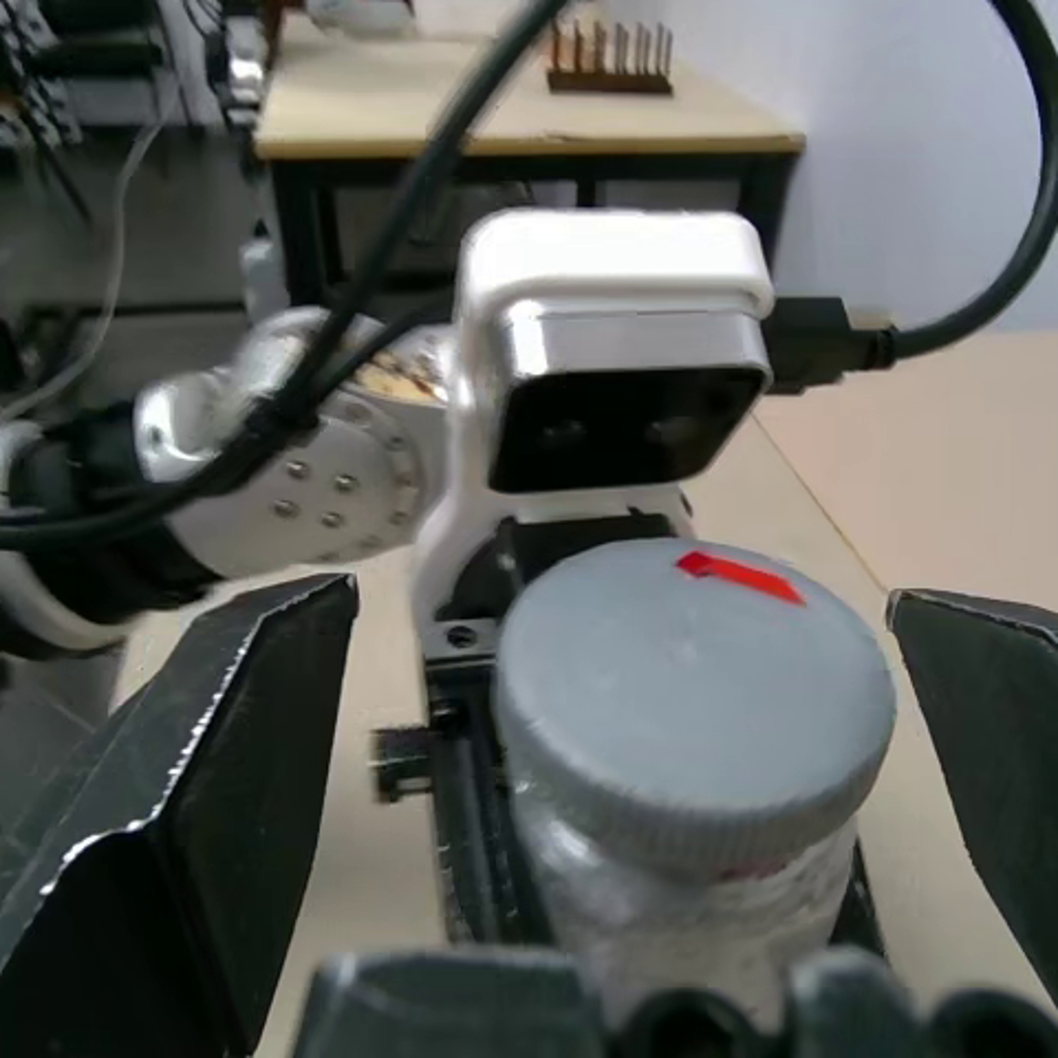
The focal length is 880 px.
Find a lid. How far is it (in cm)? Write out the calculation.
Pixel: (695, 699)
Edge pixels: (499, 657), (882, 752)
Span in the image = sqrt((882 - 499)**2 + (752 - 657)**2) = 395 px
Real span ~ 4.4 cm
Depth = focal length * real span / span in the image = 880 * 4.4 / 395 = 9.8 cm
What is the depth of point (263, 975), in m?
0.072
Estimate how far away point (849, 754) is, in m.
0.092
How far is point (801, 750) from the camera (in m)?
0.092
